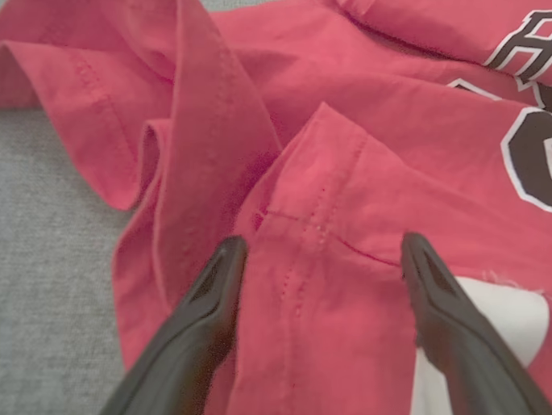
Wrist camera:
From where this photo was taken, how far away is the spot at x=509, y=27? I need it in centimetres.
16.8 centimetres
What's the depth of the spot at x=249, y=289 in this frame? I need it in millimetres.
98 millimetres
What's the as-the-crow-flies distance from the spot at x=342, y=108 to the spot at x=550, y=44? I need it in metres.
0.104 metres
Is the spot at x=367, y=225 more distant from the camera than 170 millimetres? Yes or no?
No
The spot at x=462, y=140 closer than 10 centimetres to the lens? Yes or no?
No
